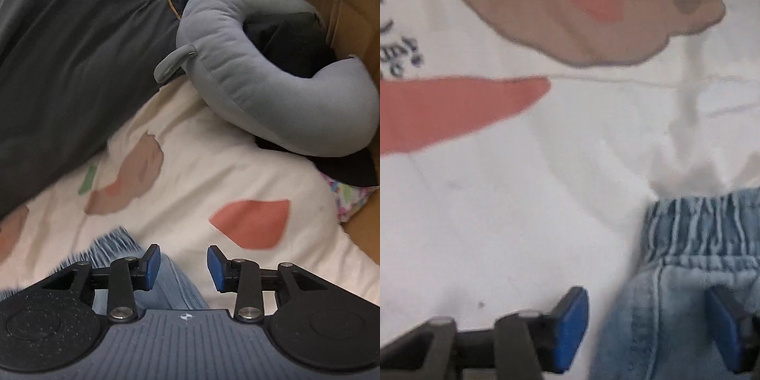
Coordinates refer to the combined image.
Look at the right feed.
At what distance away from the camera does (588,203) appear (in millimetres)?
161

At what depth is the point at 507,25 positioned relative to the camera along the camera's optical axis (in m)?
0.164

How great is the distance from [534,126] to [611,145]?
3.3cm

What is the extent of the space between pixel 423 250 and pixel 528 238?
40mm

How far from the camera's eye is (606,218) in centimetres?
16.2

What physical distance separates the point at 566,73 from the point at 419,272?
0.099 metres

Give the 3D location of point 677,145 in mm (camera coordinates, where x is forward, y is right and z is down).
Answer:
(178, 48, -20)

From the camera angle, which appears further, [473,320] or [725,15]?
[725,15]

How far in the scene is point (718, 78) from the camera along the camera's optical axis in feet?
0.634

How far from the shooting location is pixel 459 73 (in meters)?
0.154

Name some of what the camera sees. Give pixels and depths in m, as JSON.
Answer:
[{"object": "cream printed bedsheet", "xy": [542, 166], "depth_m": 0.158}]

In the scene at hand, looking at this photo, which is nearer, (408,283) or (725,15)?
(408,283)

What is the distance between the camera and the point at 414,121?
0.145 m

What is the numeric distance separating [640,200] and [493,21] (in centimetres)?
10.0

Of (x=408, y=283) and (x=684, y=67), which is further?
(x=684, y=67)

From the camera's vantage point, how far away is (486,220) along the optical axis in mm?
148

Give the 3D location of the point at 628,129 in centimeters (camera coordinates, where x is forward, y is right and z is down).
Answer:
(17.2, 2.5, -2.6)

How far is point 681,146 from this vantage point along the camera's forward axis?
0.586 feet
